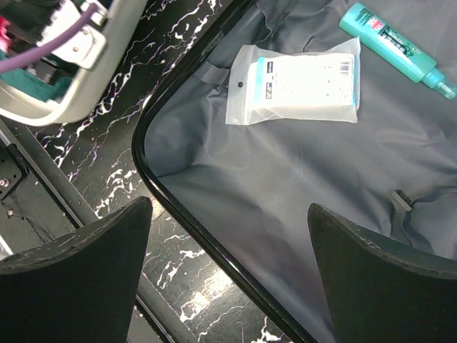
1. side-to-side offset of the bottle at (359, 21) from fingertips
About 17.2 cm right, I think.
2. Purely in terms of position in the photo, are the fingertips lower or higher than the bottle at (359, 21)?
In the photo, the fingertips appear lower than the bottle at (359, 21).
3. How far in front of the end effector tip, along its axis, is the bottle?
The bottle: 30.7 cm.
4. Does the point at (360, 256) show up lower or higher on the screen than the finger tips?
The point at (360, 256) is lower in the image.
